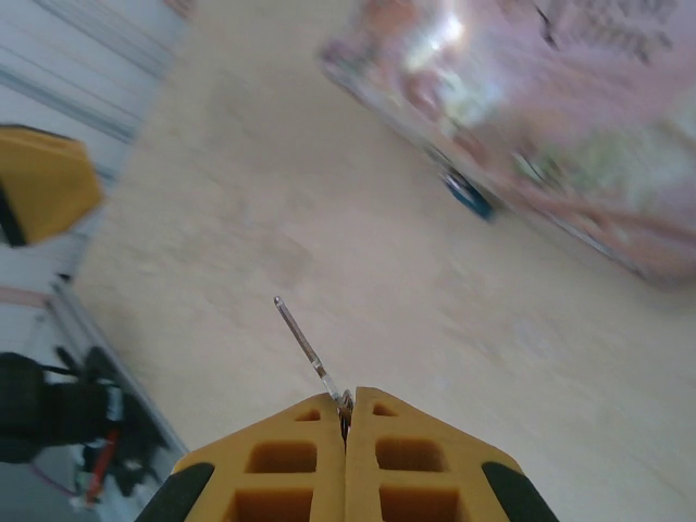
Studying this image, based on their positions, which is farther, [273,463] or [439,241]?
[439,241]

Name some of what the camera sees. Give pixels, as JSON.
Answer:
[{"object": "key", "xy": [310, 349]}]

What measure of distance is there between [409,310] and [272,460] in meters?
0.225

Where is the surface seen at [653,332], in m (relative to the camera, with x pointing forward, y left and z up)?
(0.209, -0.151, -0.036)

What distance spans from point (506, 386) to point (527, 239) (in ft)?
0.286

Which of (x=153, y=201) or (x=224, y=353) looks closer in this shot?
(x=224, y=353)

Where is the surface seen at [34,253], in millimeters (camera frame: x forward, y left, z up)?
(656, 481, 7)

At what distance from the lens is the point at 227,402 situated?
0.376m

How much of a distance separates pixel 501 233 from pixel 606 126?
0.353ft

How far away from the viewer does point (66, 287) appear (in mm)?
652

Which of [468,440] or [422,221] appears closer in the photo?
[468,440]

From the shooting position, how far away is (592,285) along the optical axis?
0.230 meters

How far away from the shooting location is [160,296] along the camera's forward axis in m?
0.486

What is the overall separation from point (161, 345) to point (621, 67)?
1.496ft

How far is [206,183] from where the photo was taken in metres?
0.487

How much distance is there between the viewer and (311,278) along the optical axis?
353 millimetres

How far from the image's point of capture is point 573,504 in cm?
21.1

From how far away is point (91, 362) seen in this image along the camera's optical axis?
20.57 inches
